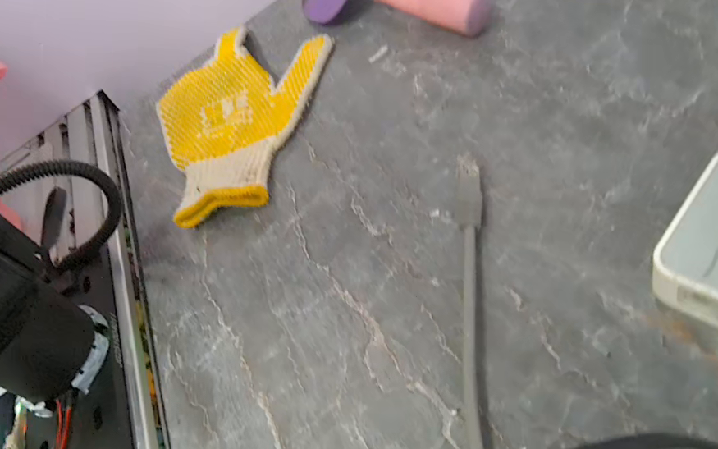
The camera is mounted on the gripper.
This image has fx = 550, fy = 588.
(1) Now determine: the point at x=240, y=96 or the point at x=669, y=217, which is farther from the camera?
Solution: the point at x=240, y=96
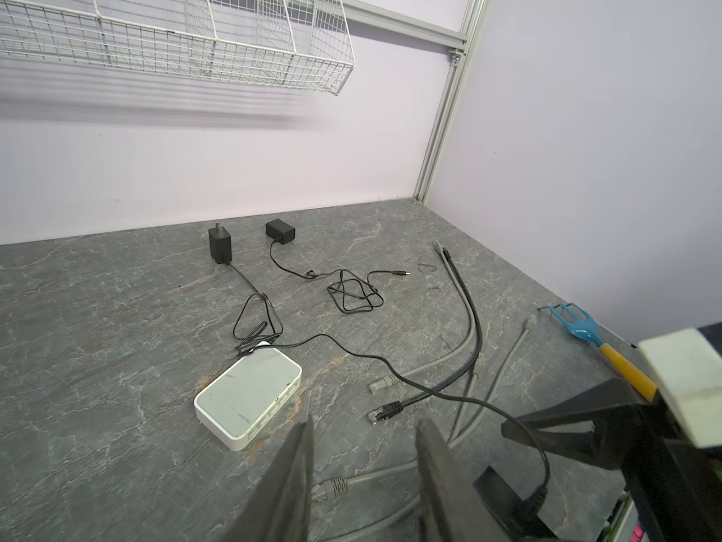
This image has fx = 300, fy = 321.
(2) Now determine: the point at x=434, y=113 or the point at x=347, y=298, which is farther from the camera?
Solution: the point at x=434, y=113
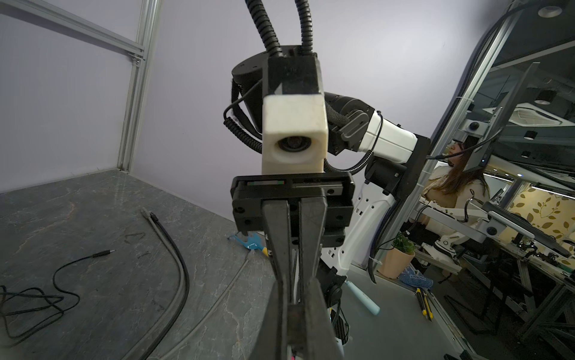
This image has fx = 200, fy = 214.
(3) Now determine: the point at x=143, y=142 or the point at x=225, y=297, which is farther from the camera?
Solution: the point at x=143, y=142
